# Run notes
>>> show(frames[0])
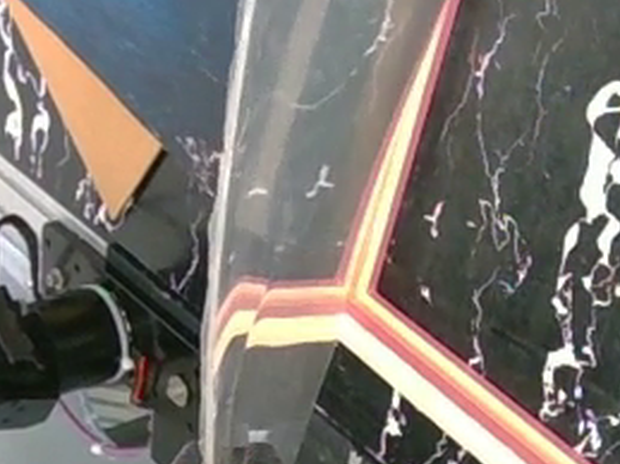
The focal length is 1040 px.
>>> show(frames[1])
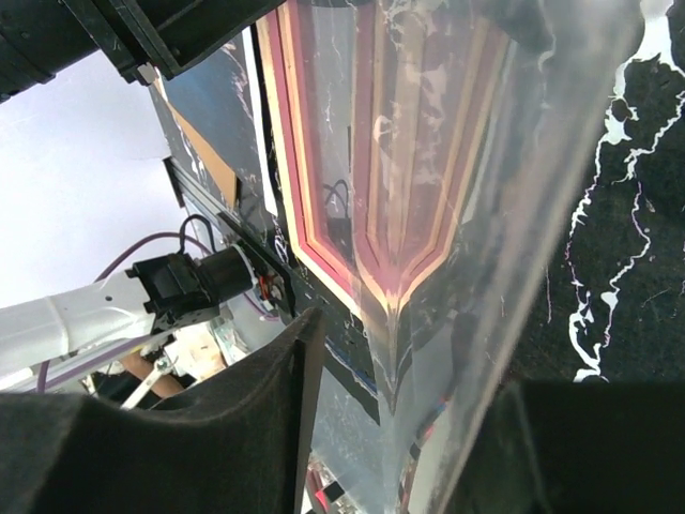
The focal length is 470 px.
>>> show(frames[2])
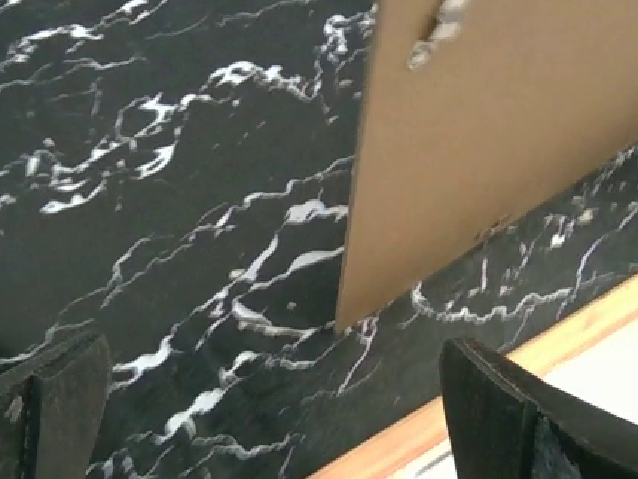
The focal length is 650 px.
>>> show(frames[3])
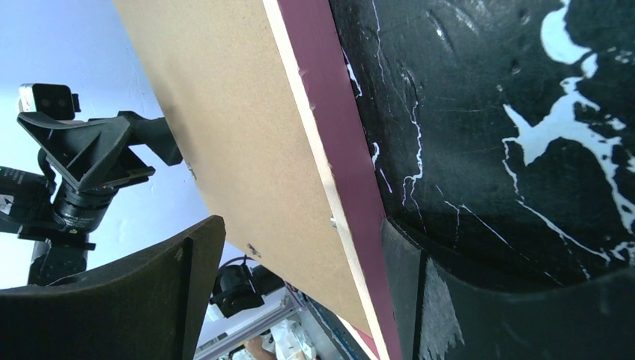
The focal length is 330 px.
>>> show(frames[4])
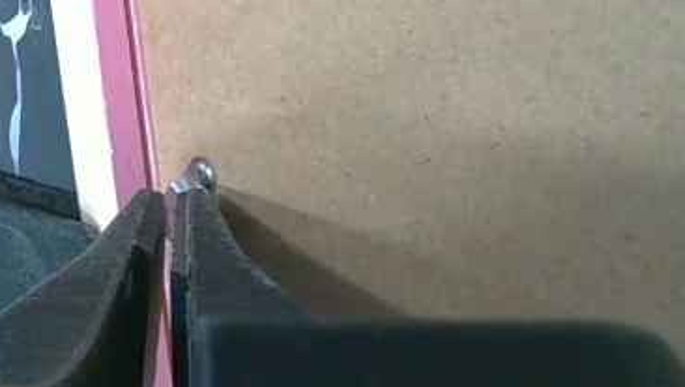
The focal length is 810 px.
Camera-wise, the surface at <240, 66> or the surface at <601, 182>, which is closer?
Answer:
surface at <601, 182>
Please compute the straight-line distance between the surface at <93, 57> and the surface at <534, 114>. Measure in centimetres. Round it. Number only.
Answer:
9
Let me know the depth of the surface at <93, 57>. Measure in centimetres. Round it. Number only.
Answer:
15
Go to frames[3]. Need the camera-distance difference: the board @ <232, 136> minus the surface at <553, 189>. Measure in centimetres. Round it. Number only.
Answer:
16
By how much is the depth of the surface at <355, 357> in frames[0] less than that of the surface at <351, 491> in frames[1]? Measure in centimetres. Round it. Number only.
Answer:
24
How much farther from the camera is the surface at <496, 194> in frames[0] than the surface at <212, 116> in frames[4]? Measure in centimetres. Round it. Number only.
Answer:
28
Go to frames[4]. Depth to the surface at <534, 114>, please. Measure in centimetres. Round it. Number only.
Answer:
10
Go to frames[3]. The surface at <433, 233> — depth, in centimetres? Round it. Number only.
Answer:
12
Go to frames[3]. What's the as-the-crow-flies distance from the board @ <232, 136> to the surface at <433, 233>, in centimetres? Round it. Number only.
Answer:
16
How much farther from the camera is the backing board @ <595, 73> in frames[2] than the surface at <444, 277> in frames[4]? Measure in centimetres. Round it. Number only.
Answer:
12
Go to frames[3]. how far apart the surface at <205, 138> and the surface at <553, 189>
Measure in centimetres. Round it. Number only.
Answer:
27
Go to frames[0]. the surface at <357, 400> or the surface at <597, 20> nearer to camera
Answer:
surface at <597, 20>
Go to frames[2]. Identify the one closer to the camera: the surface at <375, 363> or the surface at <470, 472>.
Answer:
surface at <470, 472>
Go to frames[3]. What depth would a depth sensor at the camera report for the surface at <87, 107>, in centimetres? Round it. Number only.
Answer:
77
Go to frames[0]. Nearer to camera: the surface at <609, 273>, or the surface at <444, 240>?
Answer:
surface at <609, 273>
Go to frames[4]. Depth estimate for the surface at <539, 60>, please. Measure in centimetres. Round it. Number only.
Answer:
10
